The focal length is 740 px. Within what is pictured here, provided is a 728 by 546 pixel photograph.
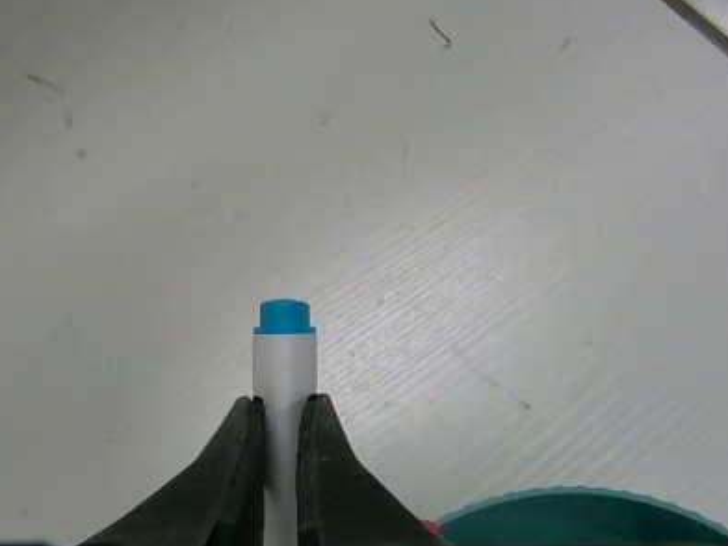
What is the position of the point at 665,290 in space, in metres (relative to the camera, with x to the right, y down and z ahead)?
(0.124, 0.008, 0.311)

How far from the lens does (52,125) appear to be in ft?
1.163

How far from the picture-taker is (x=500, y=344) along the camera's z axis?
30.4 cm

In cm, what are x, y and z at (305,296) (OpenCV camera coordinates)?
(-2.5, 1.0, 31.5)

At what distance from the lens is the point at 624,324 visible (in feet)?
1.003

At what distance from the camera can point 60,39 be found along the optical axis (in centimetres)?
37.4

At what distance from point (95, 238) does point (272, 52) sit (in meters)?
0.125

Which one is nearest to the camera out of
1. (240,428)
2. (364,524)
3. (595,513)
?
(364,524)

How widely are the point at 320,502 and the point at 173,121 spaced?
0.295 m

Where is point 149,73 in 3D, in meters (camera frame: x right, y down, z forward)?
(-0.107, -0.099, 0.363)

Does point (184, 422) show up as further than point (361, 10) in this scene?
No

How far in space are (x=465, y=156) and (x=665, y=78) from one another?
3.93 inches

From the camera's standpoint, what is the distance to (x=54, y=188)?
341 millimetres

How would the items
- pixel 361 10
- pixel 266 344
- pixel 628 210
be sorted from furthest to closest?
pixel 361 10 > pixel 628 210 > pixel 266 344

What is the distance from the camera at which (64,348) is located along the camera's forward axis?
0.310m

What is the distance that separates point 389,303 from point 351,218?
43 millimetres

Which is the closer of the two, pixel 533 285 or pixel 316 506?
pixel 316 506

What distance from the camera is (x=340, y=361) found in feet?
0.997

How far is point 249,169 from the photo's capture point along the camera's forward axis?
34.0cm

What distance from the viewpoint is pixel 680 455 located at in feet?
0.934

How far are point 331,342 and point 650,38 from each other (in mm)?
209

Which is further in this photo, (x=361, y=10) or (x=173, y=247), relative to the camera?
(x=361, y=10)

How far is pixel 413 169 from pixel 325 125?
0.154 feet
